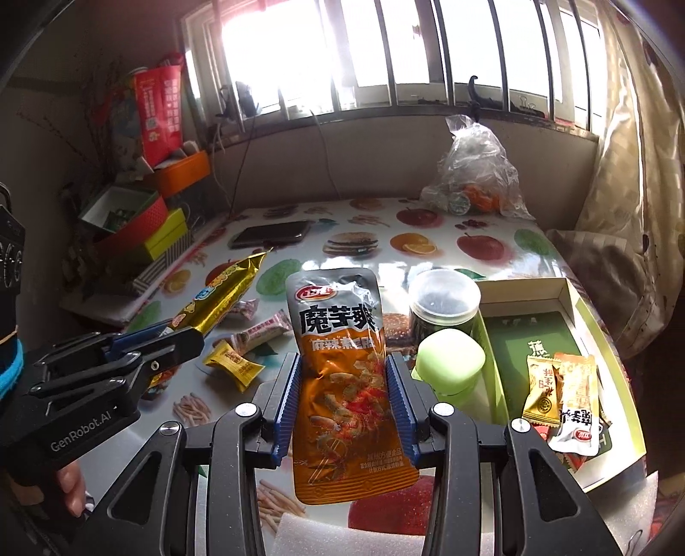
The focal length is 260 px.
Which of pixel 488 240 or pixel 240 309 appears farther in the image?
pixel 488 240

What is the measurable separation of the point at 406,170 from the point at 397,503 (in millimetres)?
637

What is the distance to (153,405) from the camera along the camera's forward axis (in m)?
0.239

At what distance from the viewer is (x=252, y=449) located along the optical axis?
0.064m

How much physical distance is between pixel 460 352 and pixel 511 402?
8.8 centimetres

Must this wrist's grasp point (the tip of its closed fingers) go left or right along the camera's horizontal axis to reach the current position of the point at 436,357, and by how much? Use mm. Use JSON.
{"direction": "right", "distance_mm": 67}

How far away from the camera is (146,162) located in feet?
1.539

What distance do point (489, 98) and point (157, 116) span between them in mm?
851

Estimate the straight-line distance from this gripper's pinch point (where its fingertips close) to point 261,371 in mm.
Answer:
170

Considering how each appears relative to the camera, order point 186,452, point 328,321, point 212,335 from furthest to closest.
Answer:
point 212,335 → point 328,321 → point 186,452

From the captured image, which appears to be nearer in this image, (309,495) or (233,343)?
(309,495)

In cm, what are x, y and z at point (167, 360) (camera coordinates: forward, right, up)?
(11.2, -9.1, -3.6)

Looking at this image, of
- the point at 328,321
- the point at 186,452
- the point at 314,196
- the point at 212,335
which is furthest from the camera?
the point at 314,196

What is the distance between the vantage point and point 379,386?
109 mm

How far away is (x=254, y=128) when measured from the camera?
59.3 centimetres

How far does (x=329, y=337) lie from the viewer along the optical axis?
0.121m

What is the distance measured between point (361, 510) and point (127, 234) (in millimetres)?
592

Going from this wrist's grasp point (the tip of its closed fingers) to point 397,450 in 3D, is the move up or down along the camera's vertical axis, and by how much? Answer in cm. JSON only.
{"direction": "down", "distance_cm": 3.0}

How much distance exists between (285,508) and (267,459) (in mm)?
154

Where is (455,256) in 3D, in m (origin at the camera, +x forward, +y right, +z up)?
(0.374, 0.174, 0.053)

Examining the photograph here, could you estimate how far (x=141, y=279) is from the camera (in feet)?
1.467

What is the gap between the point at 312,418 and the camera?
3.90 inches

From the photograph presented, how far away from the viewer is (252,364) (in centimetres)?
25.4

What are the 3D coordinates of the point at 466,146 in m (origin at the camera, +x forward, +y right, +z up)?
(0.393, 0.231, 0.267)

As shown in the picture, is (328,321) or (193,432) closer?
(193,432)

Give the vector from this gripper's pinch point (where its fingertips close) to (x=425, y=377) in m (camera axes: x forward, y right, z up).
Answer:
(0.048, 0.060, -0.026)

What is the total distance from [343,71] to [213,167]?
1.493ft
